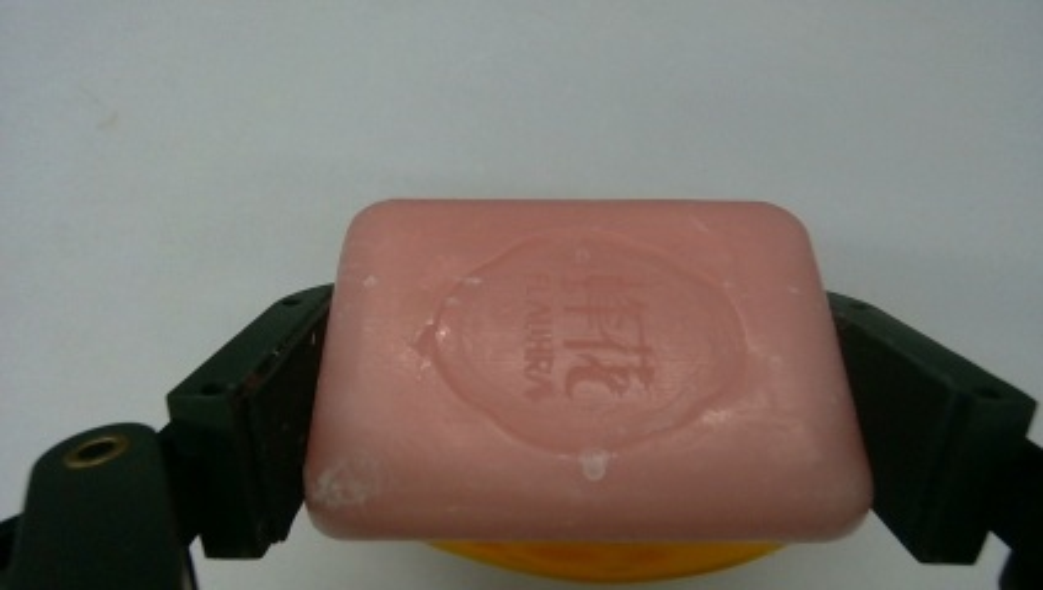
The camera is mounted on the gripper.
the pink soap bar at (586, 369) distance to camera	7.3 cm.
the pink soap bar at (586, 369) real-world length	7.4 cm.
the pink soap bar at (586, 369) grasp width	4.9 cm.
